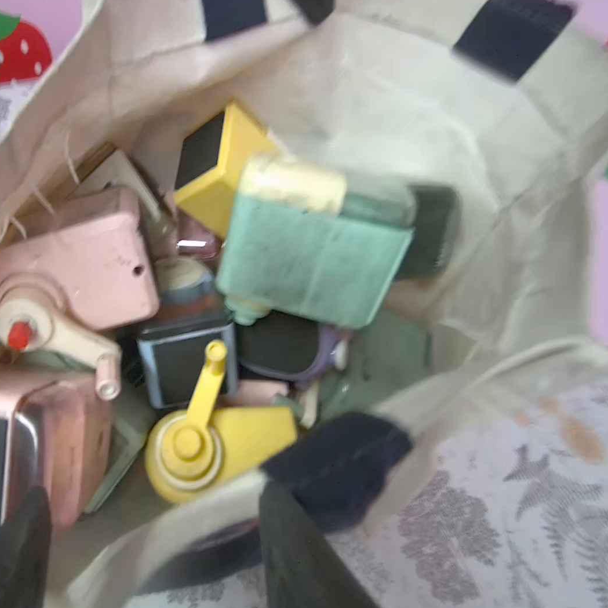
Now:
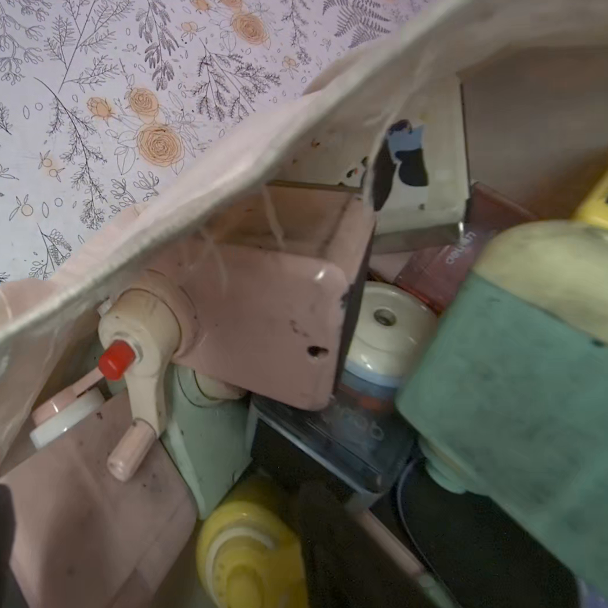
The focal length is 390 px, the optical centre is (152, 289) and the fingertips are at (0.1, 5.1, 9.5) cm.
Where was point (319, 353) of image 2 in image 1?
[140, 270]
